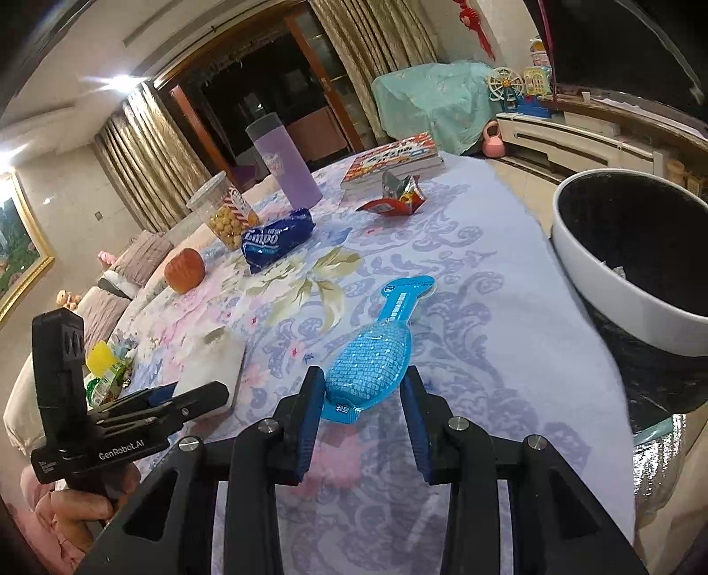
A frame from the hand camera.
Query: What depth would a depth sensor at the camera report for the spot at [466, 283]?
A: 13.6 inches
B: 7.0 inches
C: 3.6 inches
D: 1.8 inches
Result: B
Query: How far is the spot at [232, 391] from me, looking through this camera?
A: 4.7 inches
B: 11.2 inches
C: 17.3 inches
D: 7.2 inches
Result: D
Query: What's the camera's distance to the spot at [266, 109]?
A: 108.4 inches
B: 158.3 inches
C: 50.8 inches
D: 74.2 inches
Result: A
